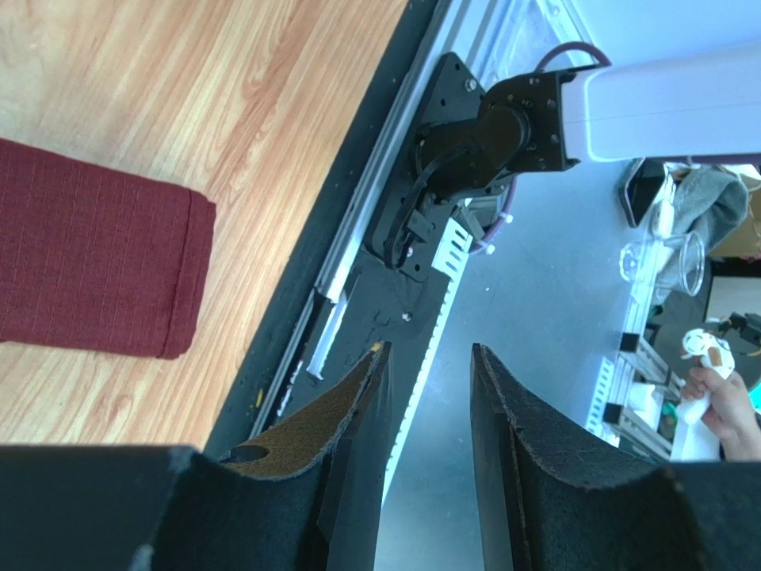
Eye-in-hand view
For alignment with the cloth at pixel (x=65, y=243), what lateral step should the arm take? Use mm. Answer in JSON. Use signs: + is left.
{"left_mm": 173}
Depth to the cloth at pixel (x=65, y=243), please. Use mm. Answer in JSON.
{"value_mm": 239}
